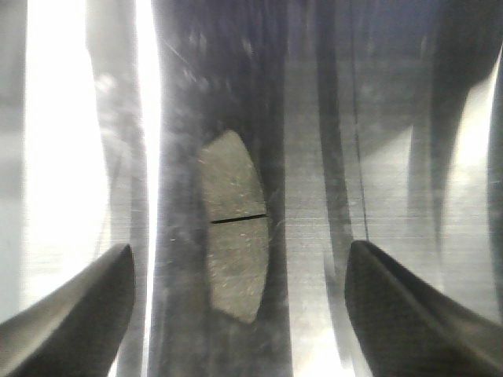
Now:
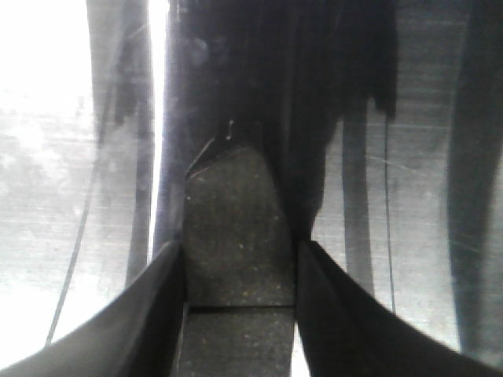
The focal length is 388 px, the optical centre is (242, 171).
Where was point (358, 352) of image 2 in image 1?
on the gripper
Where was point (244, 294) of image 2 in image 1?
[237, 210]
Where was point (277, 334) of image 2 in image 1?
[259, 232]
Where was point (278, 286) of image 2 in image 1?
[256, 203]
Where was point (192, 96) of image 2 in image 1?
[204, 104]
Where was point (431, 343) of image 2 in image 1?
on the gripper
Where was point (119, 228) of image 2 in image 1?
[164, 181]
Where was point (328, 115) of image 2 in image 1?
[281, 110]
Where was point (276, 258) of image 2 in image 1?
[256, 187]
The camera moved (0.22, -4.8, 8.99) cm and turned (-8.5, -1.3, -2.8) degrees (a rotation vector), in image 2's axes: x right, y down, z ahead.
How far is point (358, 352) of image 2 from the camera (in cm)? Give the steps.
Match in image 1: it moves with the camera, so can't triangulate
Depth ≈ 6.5 cm
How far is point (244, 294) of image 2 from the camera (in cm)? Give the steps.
Match in image 1: (237, 210)
Lens distortion: small
Corrected for the turn = (237, 210) rotated by (8.5, 1.3, 2.8) degrees = (245, 152)
Parallax in y = 152 - 294 = -142 px
Pixels from centre = 152 - 171 = -19 px
Depth = (focal length · move down - pixels from centre · move ahead) / parallax = (388 · (-4.8) - (-19) · 8.99) / (-142) = (-1862.4 - (-170.81)) / (-142) = -1691.59 / (-142) = 11.9 cm
